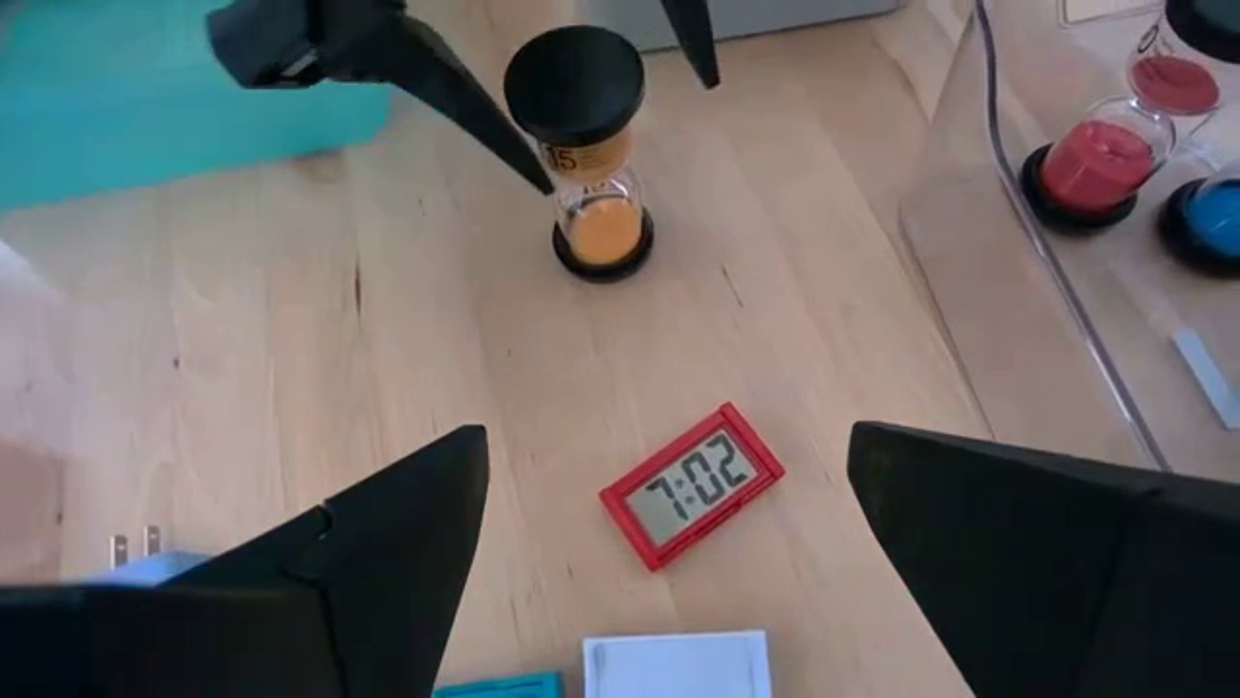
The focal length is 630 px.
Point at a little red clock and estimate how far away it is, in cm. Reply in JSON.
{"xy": [690, 483], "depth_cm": 23.7}
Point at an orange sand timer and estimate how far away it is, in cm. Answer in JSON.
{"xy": [589, 165], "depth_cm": 21.5}
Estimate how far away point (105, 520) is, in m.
0.262
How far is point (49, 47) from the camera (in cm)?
37.4
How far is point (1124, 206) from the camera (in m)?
0.262
